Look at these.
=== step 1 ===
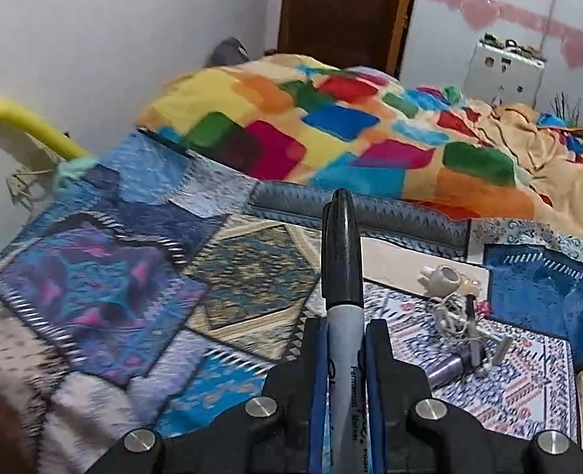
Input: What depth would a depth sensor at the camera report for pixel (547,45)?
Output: about 171.3 cm
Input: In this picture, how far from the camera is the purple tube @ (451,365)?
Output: about 39.7 cm
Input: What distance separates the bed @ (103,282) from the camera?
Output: about 44.9 cm
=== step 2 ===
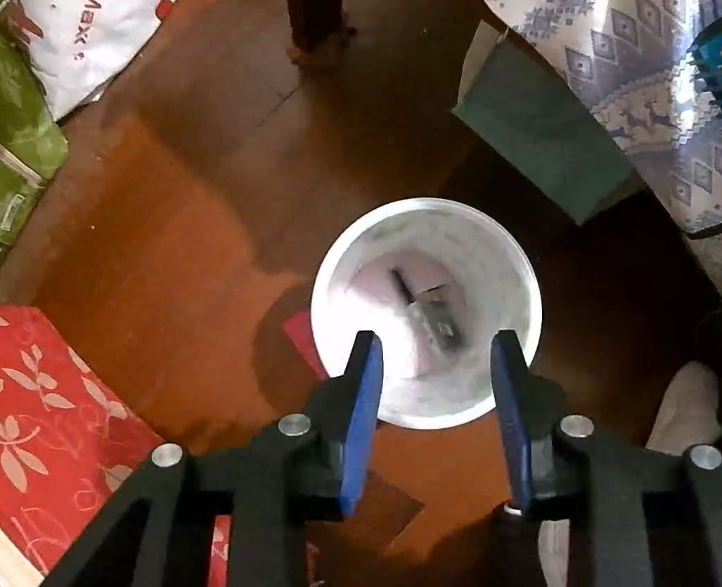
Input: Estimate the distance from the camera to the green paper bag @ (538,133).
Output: about 46.4 cm
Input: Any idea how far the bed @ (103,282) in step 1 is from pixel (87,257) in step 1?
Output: about 5.8 cm
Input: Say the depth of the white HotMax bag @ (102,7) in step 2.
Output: about 42.9 cm
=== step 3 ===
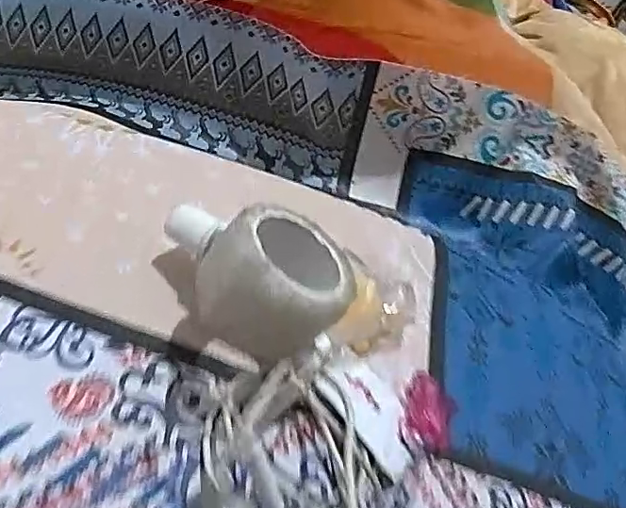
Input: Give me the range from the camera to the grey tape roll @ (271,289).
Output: about 13.3 cm
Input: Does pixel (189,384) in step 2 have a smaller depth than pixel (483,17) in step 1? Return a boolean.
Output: true
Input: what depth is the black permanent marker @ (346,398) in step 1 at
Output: about 10.4 cm
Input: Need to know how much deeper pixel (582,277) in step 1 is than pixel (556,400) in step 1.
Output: about 18.2 cm
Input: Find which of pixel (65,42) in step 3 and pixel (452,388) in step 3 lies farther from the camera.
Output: pixel (65,42) in step 3
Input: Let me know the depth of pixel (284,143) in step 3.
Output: about 30.2 cm
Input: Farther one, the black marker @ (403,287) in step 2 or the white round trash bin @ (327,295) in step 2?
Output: the black marker
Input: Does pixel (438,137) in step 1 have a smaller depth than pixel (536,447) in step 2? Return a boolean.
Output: false
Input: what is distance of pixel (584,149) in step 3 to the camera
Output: about 32.5 cm
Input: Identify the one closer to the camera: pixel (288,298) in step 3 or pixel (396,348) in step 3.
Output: pixel (288,298) in step 3
